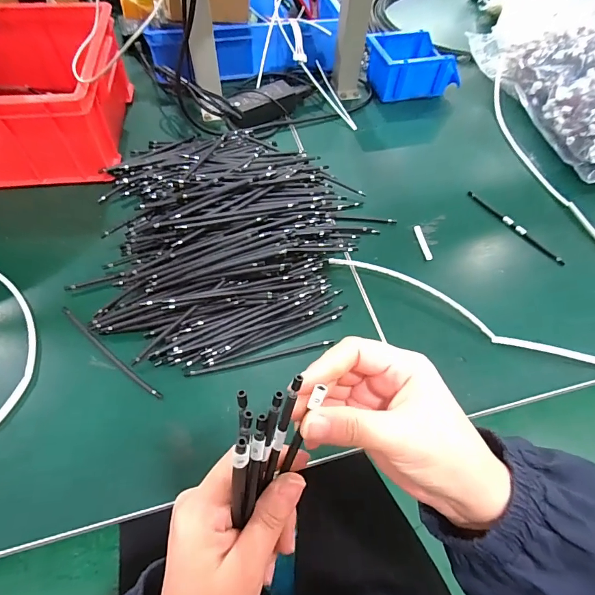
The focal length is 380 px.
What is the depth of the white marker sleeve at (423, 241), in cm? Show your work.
Edge pixels: (415, 225), (430, 261)
True size: about 5.1 cm
Size in pixels = sqrt((430 - 415)^2 + (261 - 225)^2) = 39 px
Distance from the camera = focal length * true size / size in pixels = 380 * 5.1 / 39 = 49.7 cm
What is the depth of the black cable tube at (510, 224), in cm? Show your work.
Edge pixels: (467, 192), (564, 264)
True size: about 16.9 cm
Size in pixels = sqrt((564 - 467)^2 + (264 - 192)^2) = 121 px
Distance from the camera = focal length * true size / size in pixels = 380 * 16.9 / 121 = 53.1 cm
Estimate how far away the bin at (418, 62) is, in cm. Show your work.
Edge pixels: (367, 68), (458, 68)
True size: about 16.5 cm
Size in pixels = 458 - 367 = 91 px
Distance from the camera = focal length * true size / size in pixels = 380 * 16.5 / 91 = 68.9 cm
